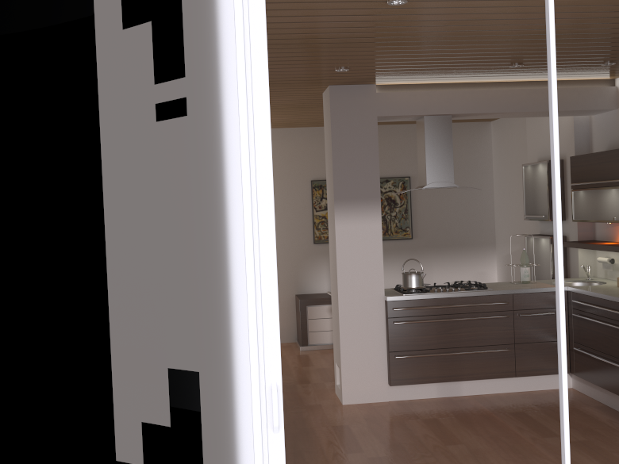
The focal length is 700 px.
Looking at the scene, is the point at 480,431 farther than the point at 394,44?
Yes

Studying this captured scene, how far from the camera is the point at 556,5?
3.76m

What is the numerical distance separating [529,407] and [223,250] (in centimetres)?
412

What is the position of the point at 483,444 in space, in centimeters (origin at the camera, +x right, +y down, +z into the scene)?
(120, 146, 487)

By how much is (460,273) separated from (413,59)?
15.3 feet

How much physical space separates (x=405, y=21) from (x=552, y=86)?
1.57 metres

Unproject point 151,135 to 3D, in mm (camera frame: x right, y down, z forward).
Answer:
(-531, -326, 2362)

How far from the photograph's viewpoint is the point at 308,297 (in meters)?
8.46

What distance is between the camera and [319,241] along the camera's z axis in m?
8.87

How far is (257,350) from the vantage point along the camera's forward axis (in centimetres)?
243

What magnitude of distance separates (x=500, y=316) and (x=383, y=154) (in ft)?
11.4

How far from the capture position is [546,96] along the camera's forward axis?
6.12m

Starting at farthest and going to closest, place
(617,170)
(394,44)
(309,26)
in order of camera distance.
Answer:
(617,170)
(394,44)
(309,26)

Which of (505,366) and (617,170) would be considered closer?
(617,170)

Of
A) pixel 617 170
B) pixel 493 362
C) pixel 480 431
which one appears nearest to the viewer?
pixel 480 431

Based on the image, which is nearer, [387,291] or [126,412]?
[126,412]

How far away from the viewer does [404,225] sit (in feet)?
29.5

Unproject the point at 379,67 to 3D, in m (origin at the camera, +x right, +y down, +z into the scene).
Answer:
(0.52, -1.23, 5.24)

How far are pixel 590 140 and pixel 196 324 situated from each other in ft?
17.7

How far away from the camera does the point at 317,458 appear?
4719 millimetres

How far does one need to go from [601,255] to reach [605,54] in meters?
2.18

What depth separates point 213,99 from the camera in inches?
93.8

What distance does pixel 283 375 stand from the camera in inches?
281
